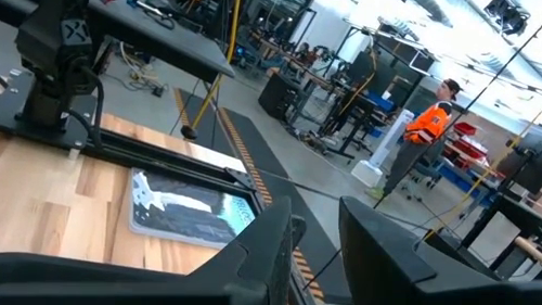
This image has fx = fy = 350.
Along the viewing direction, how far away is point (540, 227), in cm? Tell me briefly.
Roughly 232 cm.
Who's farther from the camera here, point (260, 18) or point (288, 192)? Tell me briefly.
Probably point (260, 18).
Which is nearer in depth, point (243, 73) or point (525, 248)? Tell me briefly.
Point (525, 248), it seems.
